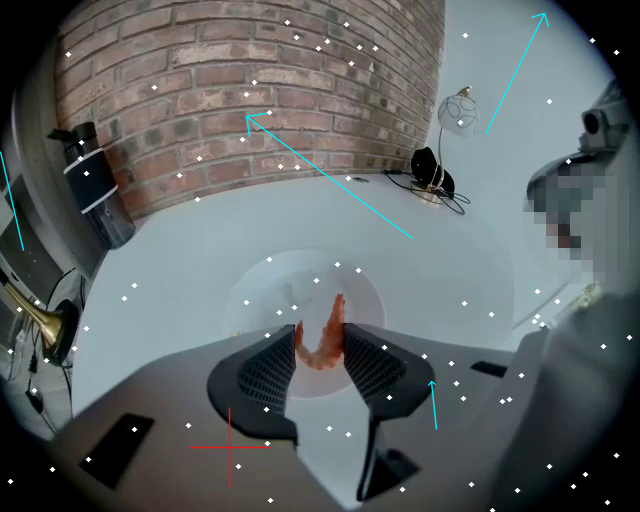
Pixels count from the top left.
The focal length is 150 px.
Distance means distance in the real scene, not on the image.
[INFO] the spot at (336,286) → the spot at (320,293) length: 0.020 m
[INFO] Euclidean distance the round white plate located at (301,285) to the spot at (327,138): 0.459 m
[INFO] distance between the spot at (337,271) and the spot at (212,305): 0.144 m
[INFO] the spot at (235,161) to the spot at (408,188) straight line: 0.562 m
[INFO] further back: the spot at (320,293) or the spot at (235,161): the spot at (235,161)
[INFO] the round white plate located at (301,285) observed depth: 0.163 m
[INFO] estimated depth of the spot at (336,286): 0.165 m
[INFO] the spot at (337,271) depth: 0.176 m
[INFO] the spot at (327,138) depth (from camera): 0.400 m
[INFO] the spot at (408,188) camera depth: 0.484 m
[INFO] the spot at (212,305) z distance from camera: 0.136 m
